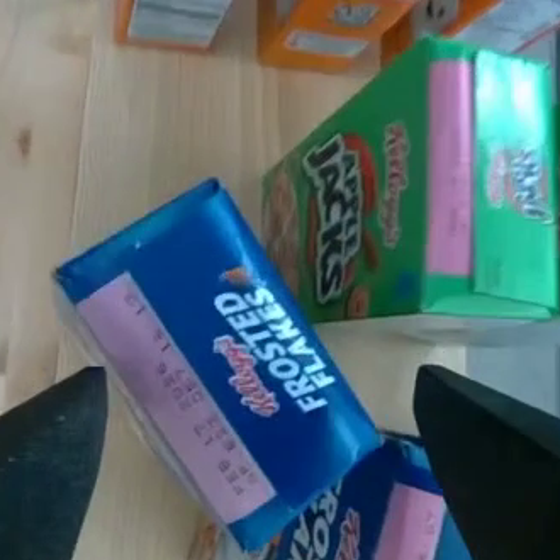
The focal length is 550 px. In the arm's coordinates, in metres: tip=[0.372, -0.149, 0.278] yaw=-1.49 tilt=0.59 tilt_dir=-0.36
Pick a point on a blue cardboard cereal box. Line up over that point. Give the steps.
Blue cardboard cereal box: pixel (253, 421)
Spot straight below the gripper: (270, 394)
Error right in the picture ~ -0.002 m
Error up in the picture ~ -0.005 m
Picture right, in the arm's axes = (cos(yaw), sin(yaw)) = (cos(-1.49), sin(-1.49)) = (0.081, -0.997)
Picture up, in the arm's axes = (-sin(yaw), cos(yaw)) = (0.997, 0.081)
Move = error right * picture right + error up * picture up = -0.002 * (0.081, -0.997) + (-0.005) * (0.997, 0.081) = (-0.005, 0.002) m
New position = tip + move = (0.372, -0.149) + (-0.005, 0.002) = (0.367, -0.147) m
Length of the move = sqrt((-0.005)**2 + 0.002**2) = 0.005 m
Lined up before moving (within 0.02 m)? 0.005 < 0.02, so yes
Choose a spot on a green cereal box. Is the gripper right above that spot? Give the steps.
Green cereal box: pixel (413, 192)
Spot straight below the gripper: (270, 394)
Error right in the picture ~ 0.043 m
Error up in the picture ~ 0.052 m
Picture right, in the arm's axes = (cos(yaw), sin(yaw)) = (cos(-1.49), sin(-1.49)) = (0.081, -0.997)
Picture up, in the arm's axes = (-sin(yaw), cos(yaw)) = (0.997, 0.081)
Move = error right * picture right + error up * picture up = 0.043 * (0.081, -0.997) + 0.052 * (0.997, 0.081) = (0.055, -0.039) m
New position = tip + move = (0.372, -0.149) + (0.055, -0.039) = (0.427, -0.188) m
Length of the move = sqrt(0.055**2 + (-0.039)**2) = 0.067 m
Lined up (within 0.02 m)? 0.067 >= 0.02, so no
